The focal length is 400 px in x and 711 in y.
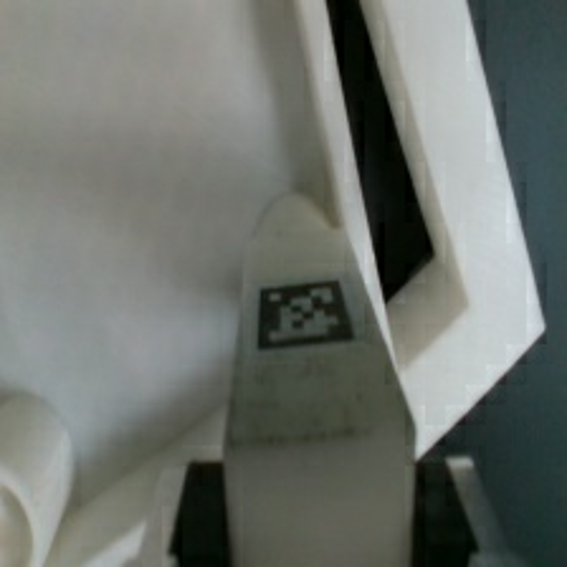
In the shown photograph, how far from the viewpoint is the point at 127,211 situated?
129mm

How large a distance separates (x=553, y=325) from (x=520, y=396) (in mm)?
21

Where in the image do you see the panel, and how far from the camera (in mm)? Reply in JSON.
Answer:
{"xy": [127, 229], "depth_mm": 132}

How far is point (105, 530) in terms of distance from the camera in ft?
0.432

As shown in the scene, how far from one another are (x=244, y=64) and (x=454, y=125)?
6.5cm

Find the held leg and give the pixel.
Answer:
(310, 342)

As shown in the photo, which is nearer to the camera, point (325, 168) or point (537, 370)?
point (325, 168)

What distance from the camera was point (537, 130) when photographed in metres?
0.146

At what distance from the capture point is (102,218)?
0.432 feet

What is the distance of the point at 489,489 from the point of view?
175 millimetres

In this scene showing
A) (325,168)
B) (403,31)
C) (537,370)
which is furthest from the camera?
(537,370)

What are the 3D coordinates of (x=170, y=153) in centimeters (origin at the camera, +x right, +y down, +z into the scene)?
(-3.7, -2.3, 12.8)

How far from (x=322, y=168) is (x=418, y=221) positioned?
0.038 m

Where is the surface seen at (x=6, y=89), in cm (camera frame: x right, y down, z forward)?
(-8.9, -3.4, 12.6)

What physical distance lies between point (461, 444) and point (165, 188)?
13.3 centimetres

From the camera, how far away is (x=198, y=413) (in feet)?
0.433

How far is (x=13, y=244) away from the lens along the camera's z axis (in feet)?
0.444

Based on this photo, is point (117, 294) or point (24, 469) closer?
point (24, 469)

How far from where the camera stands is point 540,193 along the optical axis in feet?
0.495
